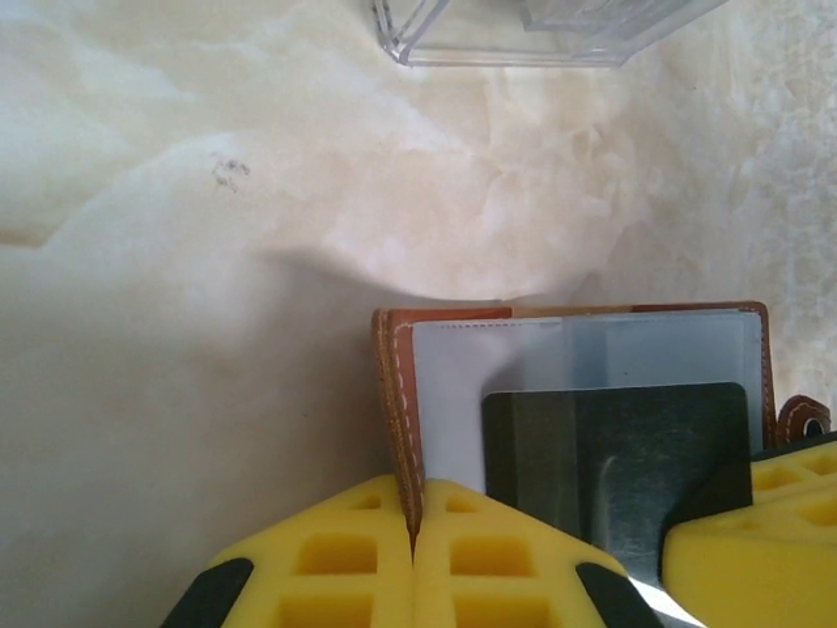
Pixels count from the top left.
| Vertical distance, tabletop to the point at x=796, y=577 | 5.5 centimetres |
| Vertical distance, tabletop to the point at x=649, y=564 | 2.8 centimetres |
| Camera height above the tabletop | 8.3 centimetres |
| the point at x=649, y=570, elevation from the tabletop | 2.8 centimetres |
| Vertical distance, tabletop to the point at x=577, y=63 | 0.0 centimetres |
